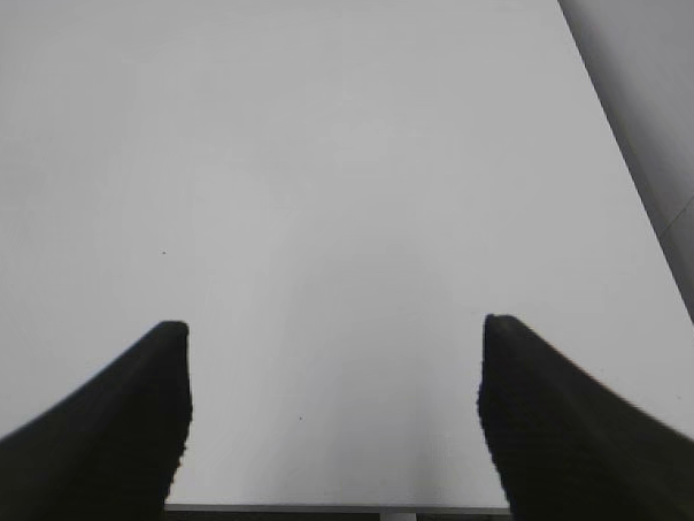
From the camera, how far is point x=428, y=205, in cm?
~44.2 cm

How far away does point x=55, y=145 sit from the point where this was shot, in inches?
~17.6 in

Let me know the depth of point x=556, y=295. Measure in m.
~0.403 m

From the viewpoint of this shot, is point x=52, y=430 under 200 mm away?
Yes

